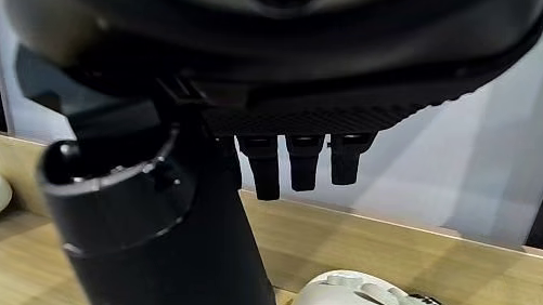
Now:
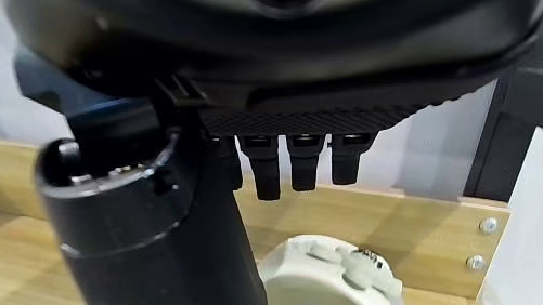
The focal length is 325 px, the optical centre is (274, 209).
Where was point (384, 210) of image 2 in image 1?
[434, 252]
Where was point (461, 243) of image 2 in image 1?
[523, 299]
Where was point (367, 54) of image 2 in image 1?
on the gripper
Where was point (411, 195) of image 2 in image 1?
[466, 238]
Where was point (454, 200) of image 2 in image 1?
[517, 249]
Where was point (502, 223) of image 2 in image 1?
out of view
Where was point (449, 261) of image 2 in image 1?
out of view
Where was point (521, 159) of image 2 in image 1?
out of view
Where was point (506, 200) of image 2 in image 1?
out of view
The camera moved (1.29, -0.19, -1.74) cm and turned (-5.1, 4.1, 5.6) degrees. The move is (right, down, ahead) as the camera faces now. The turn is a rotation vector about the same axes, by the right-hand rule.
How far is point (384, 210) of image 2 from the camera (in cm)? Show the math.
Same point in image 1: (434, 252)
Lens distortion: small
Without the rotation = (434, 252) rotated by (5.1, -4.1, -5.6) degrees = (407, 208)
Disparity in x = 407 − 384 = 23 px
Pixels from centre = 407 − 274 = 133 px
Depth = (focal length × move right − pixels from centre × move ahead) / disparity = (325 × 1.29 − 133 × (-1.74)) / 23 = (419.25 − (-231.42)) / 23 = 650.67 / 23 = 28.3 cm
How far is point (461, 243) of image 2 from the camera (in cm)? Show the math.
Same point in image 1: (523, 299)
Lens distortion: small
Without the rotation = (523, 299) rotated by (5.1, -4.1, -5.6) degrees = (490, 243)
Disparity in x = 490 − 461 = 29 px
Pixels from centre = 490 − 274 = 216 px
Depth = (focal length × move right − pixels from centre × move ahead) / disparity = (325 × 1.29 − 216 × (-1.74)) / 29 = (419.25 − (-375.84)) / 29 = 795.09 / 29 = 27.4 cm
